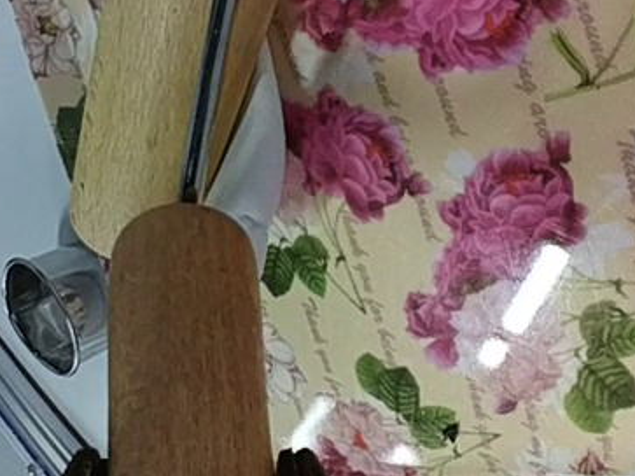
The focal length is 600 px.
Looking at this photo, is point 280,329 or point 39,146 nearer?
point 280,329

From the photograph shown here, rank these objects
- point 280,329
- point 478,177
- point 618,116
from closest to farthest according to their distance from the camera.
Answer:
point 618,116 < point 478,177 < point 280,329

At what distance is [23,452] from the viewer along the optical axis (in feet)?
1.247

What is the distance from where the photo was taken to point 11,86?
225 millimetres

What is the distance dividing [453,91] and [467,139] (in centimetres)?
1.0

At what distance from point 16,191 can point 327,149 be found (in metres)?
0.180

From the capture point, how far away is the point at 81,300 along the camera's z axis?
23.3 cm

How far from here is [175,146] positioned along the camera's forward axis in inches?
5.27

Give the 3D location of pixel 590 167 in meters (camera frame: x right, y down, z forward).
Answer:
(0.054, -0.013, 0.111)

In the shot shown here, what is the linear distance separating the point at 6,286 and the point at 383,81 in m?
0.204

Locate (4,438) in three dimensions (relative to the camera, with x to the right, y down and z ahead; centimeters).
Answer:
(-23.8, 16.5, 41.3)

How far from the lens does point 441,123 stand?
126 millimetres

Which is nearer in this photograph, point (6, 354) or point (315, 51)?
point (315, 51)

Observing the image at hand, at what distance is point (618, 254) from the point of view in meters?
0.114

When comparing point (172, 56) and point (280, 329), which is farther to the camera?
point (280, 329)

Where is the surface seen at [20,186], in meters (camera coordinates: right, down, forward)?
(-0.135, -0.022, 0.252)

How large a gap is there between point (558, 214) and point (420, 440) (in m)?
0.079

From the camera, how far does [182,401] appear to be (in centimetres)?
8.2

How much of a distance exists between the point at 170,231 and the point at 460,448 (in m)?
0.106

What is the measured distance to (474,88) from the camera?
0.119 meters

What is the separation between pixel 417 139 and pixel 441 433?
3.20 inches

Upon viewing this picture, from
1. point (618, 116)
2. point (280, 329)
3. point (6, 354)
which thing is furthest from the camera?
point (6, 354)

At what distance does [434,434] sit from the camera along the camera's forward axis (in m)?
0.162
